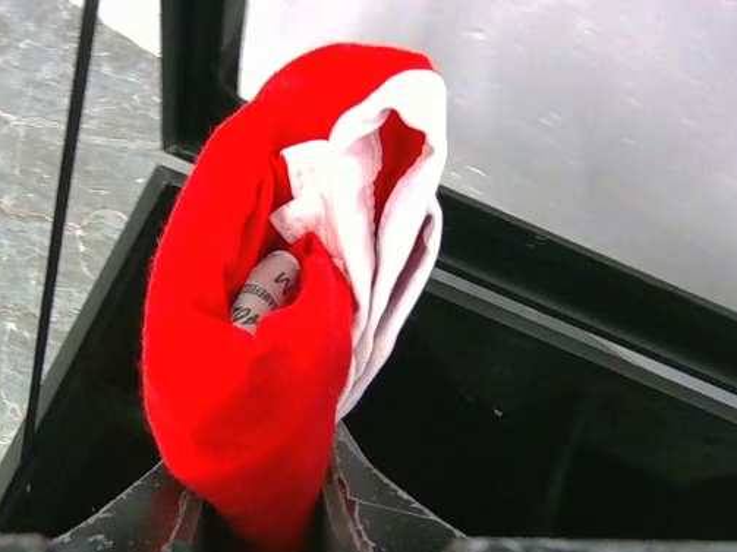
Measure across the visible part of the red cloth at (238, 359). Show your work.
Real span ≈ 3.1 cm
Edge pixels: (142, 339), (344, 382)
Span in the image = √((344 - 142)² + (382 - 339)²) = 207 px
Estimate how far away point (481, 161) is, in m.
0.269
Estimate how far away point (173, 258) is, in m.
0.094
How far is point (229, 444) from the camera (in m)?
0.090
